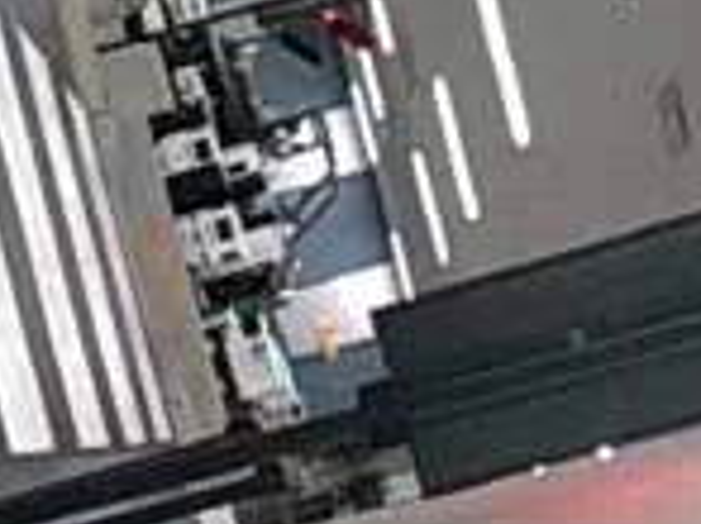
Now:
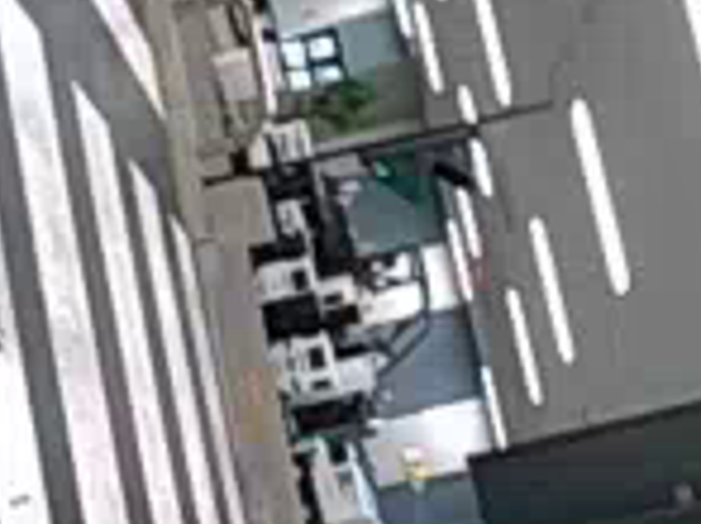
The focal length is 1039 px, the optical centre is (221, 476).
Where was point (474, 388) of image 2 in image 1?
[383, 253]
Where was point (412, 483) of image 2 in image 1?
[325, 352]
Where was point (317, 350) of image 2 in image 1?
[224, 221]
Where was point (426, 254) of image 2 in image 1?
[330, 118]
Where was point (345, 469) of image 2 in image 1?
[258, 341]
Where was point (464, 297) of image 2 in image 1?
[370, 161]
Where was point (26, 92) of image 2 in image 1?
out of view
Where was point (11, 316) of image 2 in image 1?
out of view
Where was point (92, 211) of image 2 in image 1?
out of view
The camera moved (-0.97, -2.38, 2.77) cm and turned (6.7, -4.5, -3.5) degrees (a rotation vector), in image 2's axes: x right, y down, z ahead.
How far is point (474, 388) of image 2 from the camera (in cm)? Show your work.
Match in image 1: (383, 253)
Lens distortion: small
With the camera's turn undone = (383, 253) rotated by (-6.7, 4.5, 3.5) degrees = (474, 388)
Disparity in x = 474 - 474 = 0 px, too small to triangulate
Estimated depth ~ 994.1 cm
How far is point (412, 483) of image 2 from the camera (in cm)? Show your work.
Match in image 1: (325, 352)
Lens distortion: small
With the camera's turn undone = (325, 352) rotated by (-6.7, 4.5, 3.5) degrees = (411, 482)
Disparity in x = 411 - 412 = -1 px, too small to triangulate
Estimated depth ~ 998.8 cm
